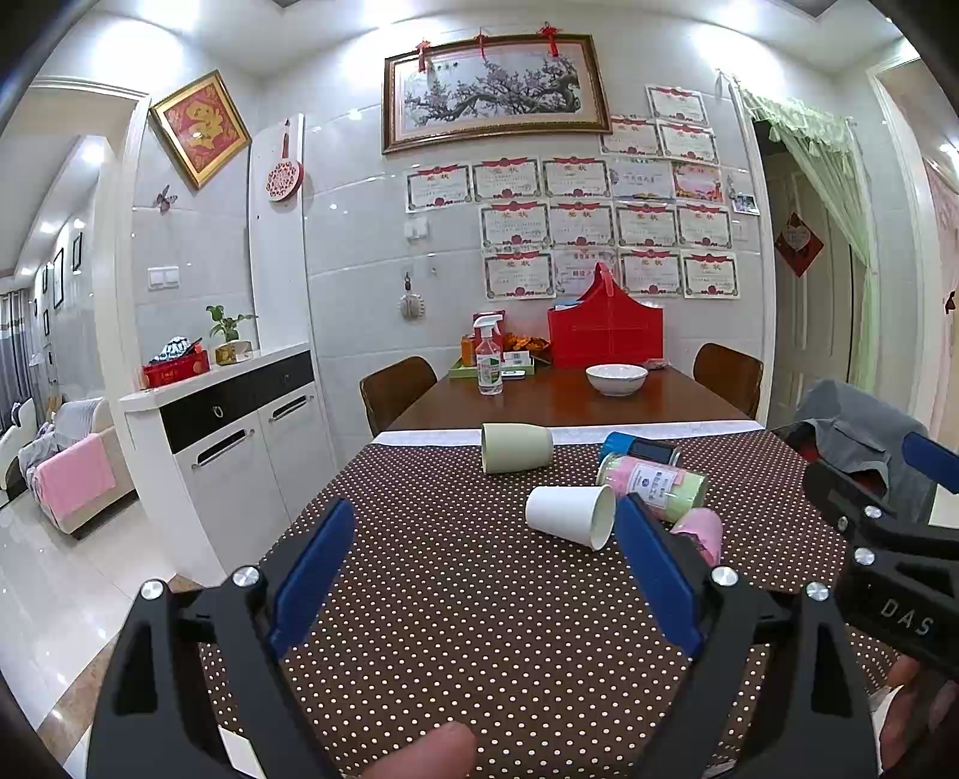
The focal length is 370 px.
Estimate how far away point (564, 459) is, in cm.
61.2
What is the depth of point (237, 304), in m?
1.458
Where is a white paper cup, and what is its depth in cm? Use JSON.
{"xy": [581, 515], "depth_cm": 36.5}
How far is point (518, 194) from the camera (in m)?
1.310
